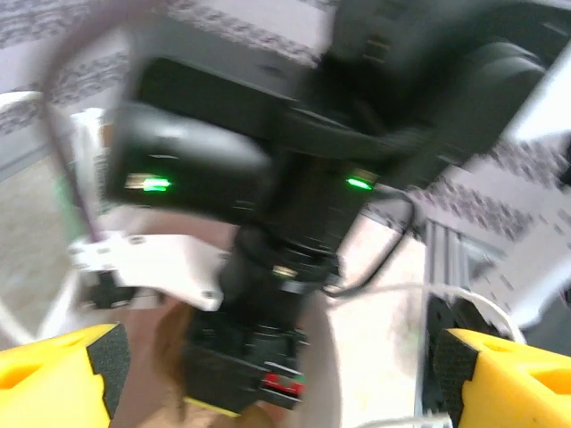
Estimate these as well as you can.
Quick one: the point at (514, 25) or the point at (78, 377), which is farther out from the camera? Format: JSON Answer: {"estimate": "point at (514, 25)"}
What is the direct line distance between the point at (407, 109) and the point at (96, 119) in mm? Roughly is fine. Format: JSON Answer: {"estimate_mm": 392}
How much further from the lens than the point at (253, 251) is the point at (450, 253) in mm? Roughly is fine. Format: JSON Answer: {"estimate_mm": 532}
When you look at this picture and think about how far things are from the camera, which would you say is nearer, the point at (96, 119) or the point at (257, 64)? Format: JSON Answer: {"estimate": "point at (257, 64)"}
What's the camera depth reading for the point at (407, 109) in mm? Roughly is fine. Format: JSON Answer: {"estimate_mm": 118}
